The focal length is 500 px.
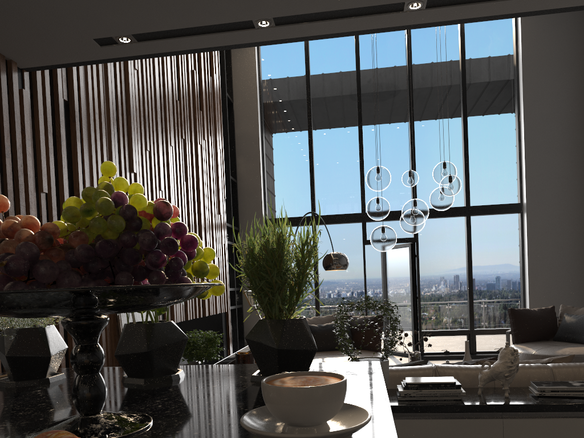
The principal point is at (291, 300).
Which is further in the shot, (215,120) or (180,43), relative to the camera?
(215,120)

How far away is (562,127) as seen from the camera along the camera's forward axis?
7.87 m

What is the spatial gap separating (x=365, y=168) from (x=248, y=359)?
6.50 meters

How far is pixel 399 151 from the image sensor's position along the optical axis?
8.48 m

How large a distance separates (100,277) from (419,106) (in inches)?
344

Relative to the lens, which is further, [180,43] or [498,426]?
[180,43]

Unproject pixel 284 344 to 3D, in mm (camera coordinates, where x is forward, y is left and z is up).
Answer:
(923, 13, -81)

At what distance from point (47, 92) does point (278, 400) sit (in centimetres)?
323

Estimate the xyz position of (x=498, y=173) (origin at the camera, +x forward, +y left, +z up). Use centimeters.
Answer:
(827, -342, 211)

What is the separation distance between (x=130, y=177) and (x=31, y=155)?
132cm

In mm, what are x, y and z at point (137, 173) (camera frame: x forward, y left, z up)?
(4278, 1327, 1085)

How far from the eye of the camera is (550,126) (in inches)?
311

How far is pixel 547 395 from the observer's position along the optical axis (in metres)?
2.55

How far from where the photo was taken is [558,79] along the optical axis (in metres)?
7.85

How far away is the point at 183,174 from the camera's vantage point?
18.0ft

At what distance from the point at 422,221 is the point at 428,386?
2218mm

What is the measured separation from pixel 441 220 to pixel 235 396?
8175mm

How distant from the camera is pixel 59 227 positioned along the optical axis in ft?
2.03

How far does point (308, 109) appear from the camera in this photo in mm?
8558

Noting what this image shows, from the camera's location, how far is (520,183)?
813 cm

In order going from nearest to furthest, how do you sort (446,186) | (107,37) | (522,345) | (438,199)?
1. (107,37)
2. (446,186)
3. (438,199)
4. (522,345)

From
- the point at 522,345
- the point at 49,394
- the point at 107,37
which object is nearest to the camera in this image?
the point at 49,394

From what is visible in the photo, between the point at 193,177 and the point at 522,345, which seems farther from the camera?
the point at 522,345
